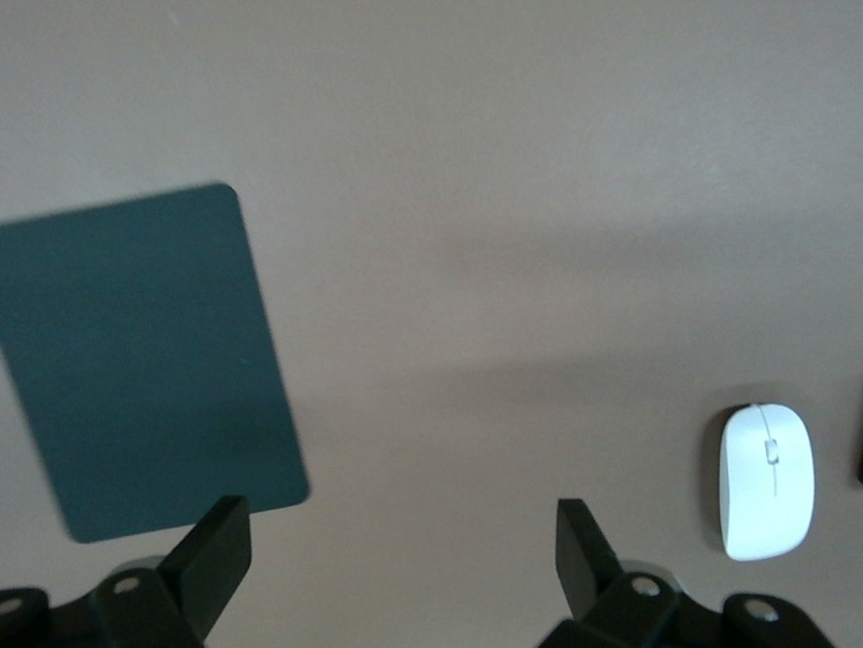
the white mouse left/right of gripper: Right.
